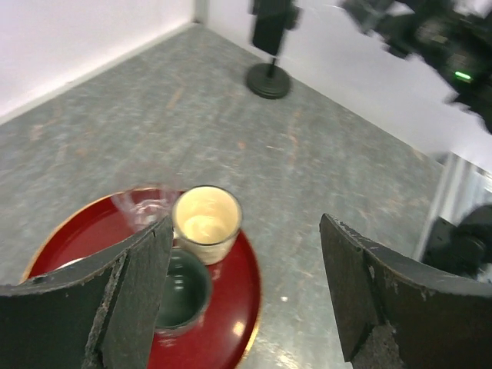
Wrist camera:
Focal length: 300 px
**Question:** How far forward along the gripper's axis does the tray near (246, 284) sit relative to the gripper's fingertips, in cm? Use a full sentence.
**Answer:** The approach-axis offset between the TCP and the tray near (246, 284) is 8.6 centimeters.

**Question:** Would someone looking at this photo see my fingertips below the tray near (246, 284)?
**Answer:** No.

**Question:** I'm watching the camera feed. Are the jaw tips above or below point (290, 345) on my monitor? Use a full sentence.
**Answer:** The jaw tips appear above point (290, 345) in the picture.

